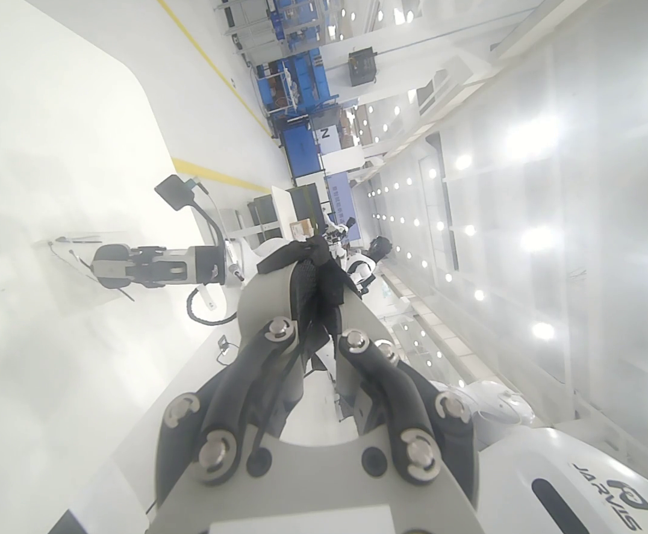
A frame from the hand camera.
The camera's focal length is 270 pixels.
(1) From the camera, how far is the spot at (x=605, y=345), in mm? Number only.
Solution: 3572
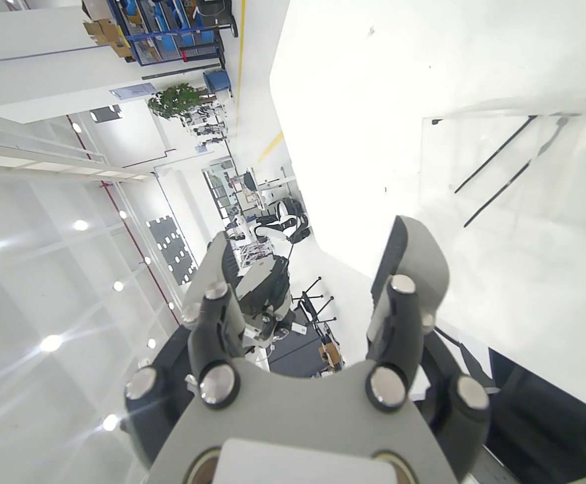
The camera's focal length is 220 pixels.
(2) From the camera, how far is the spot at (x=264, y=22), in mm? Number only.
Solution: 2132
